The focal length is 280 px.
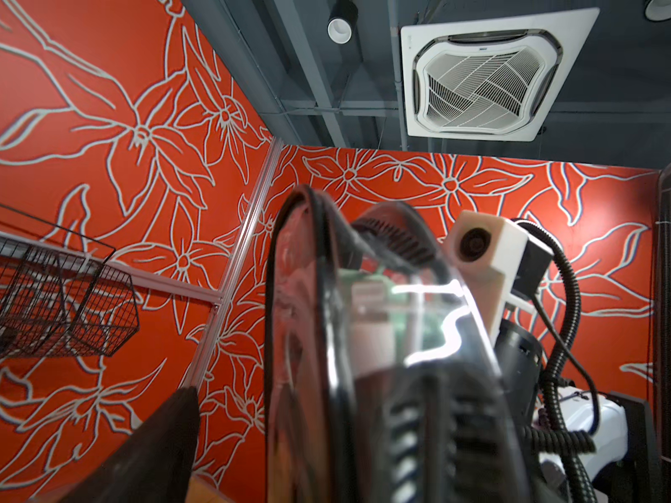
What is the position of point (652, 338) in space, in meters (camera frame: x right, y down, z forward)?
(0.618, 0.159, 0.591)

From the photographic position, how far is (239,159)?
0.84 meters

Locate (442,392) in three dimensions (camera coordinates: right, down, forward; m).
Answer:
(0.023, 0.028, 0.063)

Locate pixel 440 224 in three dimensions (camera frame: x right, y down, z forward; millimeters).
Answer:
(277, -68, 767)

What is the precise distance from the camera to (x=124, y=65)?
503 millimetres

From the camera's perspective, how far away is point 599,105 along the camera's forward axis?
222.2 centimetres

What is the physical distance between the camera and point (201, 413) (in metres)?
0.09

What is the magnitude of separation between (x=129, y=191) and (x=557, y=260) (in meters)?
0.69

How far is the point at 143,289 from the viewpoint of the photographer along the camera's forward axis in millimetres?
633

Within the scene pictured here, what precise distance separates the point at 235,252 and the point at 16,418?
21.95 inches

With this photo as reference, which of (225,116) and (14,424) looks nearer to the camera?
(14,424)

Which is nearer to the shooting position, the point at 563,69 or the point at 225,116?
the point at 225,116

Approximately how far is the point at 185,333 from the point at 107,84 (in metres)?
0.58

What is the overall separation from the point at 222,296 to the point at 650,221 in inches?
42.22

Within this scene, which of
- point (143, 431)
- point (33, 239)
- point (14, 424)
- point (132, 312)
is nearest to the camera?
point (143, 431)

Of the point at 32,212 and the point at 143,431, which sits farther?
the point at 32,212

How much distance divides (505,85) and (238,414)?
7.133ft

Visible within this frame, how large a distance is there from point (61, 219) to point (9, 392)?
11.02 inches

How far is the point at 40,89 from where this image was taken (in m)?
0.40

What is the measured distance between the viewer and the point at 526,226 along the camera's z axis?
17.2 cm

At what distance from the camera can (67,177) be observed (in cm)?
45.6

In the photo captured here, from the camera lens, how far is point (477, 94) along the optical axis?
191.4 centimetres

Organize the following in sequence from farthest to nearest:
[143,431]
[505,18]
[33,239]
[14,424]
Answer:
[505,18]
[14,424]
[33,239]
[143,431]
